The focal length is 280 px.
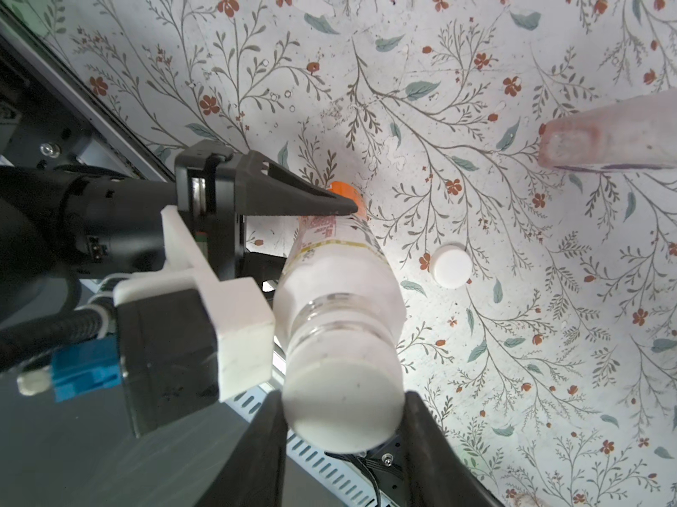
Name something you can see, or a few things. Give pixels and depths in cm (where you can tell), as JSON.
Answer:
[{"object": "white bottle cap", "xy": [342, 404], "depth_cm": 8.3}, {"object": "orange-and-white labelled bottle", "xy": [335, 281]}]

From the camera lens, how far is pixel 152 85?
0.807 ft

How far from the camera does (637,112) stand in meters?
0.17

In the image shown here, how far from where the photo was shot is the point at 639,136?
0.562 feet

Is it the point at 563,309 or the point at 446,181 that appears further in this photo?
the point at 563,309

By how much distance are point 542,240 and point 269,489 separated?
31.8 cm

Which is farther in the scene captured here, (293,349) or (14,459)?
(14,459)

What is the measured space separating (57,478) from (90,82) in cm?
40.3

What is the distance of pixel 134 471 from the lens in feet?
1.10

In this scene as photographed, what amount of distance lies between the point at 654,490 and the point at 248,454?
57.3 centimetres

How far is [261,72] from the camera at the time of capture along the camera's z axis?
245 mm

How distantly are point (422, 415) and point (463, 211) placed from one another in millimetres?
232

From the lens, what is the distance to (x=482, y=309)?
302 millimetres

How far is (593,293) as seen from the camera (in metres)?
0.30

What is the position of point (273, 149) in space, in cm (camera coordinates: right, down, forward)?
(-6.0, -8.9, 26.0)

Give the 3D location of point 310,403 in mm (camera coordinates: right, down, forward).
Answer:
(-8, 41, 84)

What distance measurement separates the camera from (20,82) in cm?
23.5

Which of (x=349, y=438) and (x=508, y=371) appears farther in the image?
(x=508, y=371)
